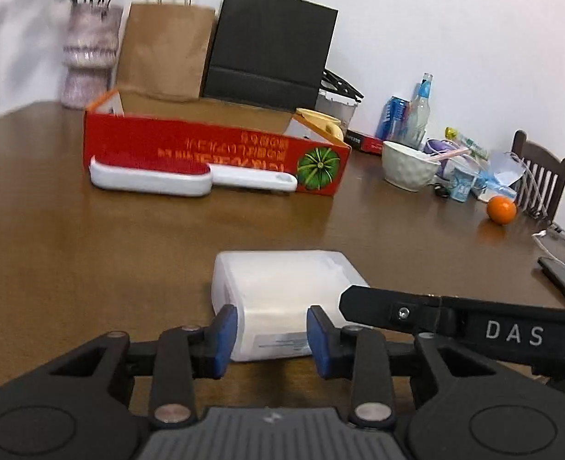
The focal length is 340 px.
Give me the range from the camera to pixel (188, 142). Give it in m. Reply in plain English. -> From the lens, pixel (188, 142) is about 0.366 m away.
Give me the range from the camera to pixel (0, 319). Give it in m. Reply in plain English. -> From the lens, pixel (0, 319) is about 0.142 m away.
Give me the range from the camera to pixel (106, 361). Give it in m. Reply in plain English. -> From the lens, pixel (106, 361) is about 0.076 m away.
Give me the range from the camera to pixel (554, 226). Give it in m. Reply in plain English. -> From the lens, pixel (554, 226) is about 0.781 m away.
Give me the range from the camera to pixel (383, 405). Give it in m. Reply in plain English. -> From the lens, pixel (383, 405) is about 0.062 m away.
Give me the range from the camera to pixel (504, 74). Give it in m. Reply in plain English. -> From the lens, pixel (504, 74) is about 0.921 m away.
